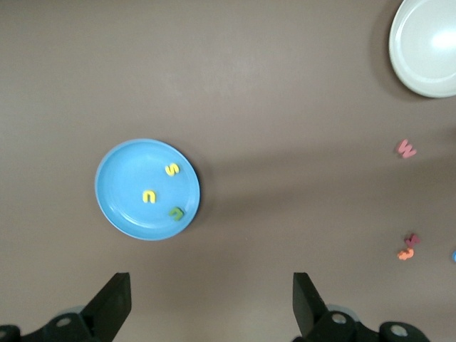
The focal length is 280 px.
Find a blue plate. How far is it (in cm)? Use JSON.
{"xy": [146, 183], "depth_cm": 53.8}
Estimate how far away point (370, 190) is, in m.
0.540
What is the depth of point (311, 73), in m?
0.494
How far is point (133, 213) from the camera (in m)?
0.549
